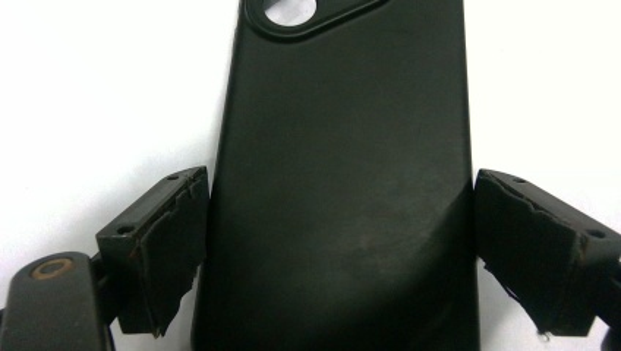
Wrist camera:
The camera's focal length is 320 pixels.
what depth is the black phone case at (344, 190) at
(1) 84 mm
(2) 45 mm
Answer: (1) 84 mm
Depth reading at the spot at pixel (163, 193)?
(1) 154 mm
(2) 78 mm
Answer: (2) 78 mm
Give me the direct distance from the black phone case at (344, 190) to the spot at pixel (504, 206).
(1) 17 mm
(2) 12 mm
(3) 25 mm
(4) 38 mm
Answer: (4) 38 mm
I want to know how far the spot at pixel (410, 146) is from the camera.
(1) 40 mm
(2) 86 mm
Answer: (2) 86 mm
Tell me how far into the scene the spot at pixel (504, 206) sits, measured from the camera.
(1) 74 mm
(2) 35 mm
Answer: (1) 74 mm
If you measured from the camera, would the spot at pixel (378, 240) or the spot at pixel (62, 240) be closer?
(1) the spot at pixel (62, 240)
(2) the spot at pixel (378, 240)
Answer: (2) the spot at pixel (378, 240)
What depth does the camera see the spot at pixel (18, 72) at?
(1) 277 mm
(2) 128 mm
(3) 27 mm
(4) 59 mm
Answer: (2) 128 mm
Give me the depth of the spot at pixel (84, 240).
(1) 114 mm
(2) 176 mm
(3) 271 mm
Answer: (1) 114 mm
